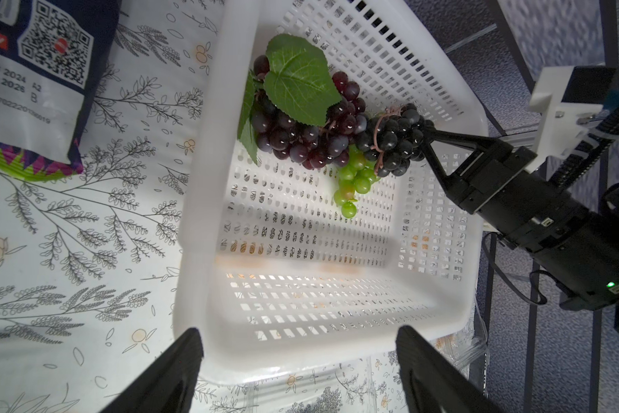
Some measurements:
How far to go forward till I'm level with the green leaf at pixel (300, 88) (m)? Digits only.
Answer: 0.147
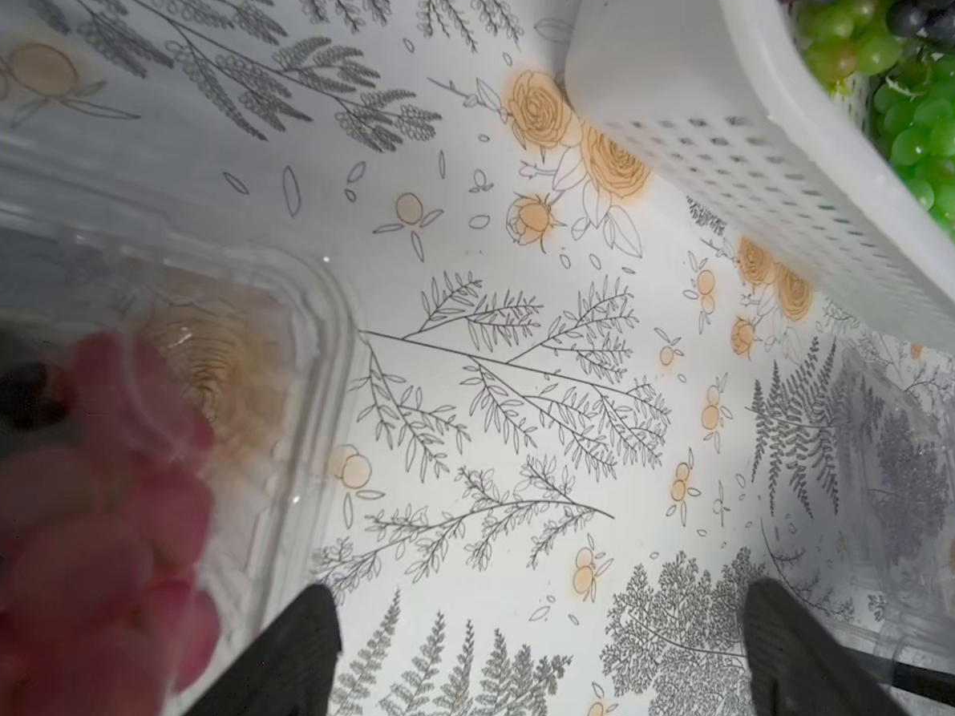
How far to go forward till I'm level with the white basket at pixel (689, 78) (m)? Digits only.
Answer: 0.087
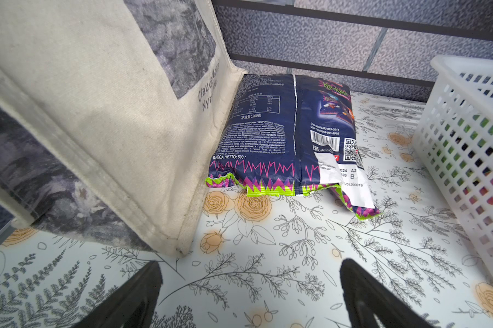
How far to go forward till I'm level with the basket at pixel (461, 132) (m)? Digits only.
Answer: 0.121
